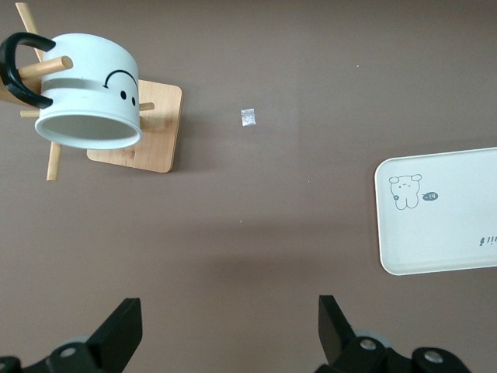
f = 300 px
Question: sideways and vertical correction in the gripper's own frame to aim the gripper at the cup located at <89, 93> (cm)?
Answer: Left by 13.4cm; up by 13.9cm.

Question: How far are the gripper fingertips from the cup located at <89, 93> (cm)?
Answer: 22.5cm.

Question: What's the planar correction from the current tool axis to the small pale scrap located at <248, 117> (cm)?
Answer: Right by 0.5cm; up by 16.0cm.

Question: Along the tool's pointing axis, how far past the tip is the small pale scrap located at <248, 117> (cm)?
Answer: 40.1cm.

